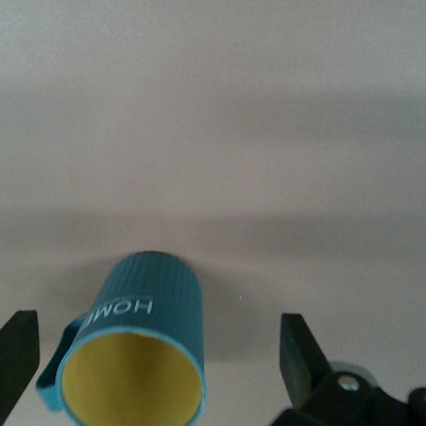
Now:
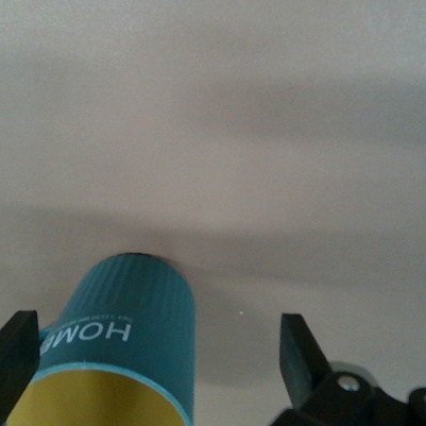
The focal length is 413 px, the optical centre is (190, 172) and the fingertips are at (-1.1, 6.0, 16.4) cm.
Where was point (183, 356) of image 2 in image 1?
[194, 326]
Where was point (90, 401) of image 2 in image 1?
[126, 361]
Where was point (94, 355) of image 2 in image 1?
[127, 322]
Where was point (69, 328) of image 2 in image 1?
[105, 307]
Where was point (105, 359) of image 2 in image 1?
[136, 324]
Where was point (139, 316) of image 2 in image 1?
[158, 296]
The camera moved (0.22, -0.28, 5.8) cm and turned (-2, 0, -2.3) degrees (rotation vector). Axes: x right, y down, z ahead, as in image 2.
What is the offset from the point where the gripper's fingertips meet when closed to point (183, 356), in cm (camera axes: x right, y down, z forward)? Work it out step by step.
In image 1: (194, 326)
Lens distortion: small
Without the rotation = (194, 326) rotated by (2, 0, 2.3) degrees = (188, 310)
Parallax in y = 310 - 356 = -46 px
Pixels from centre = 310 - 172 = 138 px
Depth = (focal length * move down - pixels from centre * move ahead) / parallax = (413 * (-0.28) - 138 * 5.8) / (-46) = (-115.64 - 800.4) / (-46) = -916.04 / (-46) = 19.9 cm
Right of the camera = (x - centre x) * depth / focal length = (183 - 190) * 19.9 / 413 = -0.3 cm
Down from the camera = (y - centre y) * depth / focal length = (356 - 172) * 19.9 / 413 = 8.9 cm
Offset = (right, down, depth) - fingertips = (-0.3, 8.9, 19.9) - (-1.1, 6.0, 16.4) = (0.8, 2.9, 3.5) cm
Is that point where the fingertips would close? no
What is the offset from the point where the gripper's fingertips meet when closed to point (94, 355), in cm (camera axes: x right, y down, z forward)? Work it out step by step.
In image 1: (127, 322)
Lens distortion: small
Without the rotation = (127, 322) rotated by (2, 0, 2.3) degrees = (122, 303)
Parallax in y = 303 - 355 = -52 px
Pixels from centre = 303 - 172 = 131 px
Depth = (focal length * move down - pixels from centre * move ahead) / parallax = (413 * (-0.28) - 131 * 5.8) / (-52) = (-115.64 - 759.8) / (-52) = -875.44 / (-52) = 16.8 cm
Right of the camera = (x - centre x) * depth / focal length = (94 - 190) * 16.8 / 413 = -3.9 cm
Down from the camera = (y - centre y) * depth / focal length = (355 - 172) * 16.8 / 413 = 7.4 cm
Offset = (right, down, depth) - fingertips = (-3.9, 7.4, 16.8) - (-1.1, 6.0, 16.4) = (-2.8, 1.4, 0.4) cm
Is that point where the fingertips would close? maybe
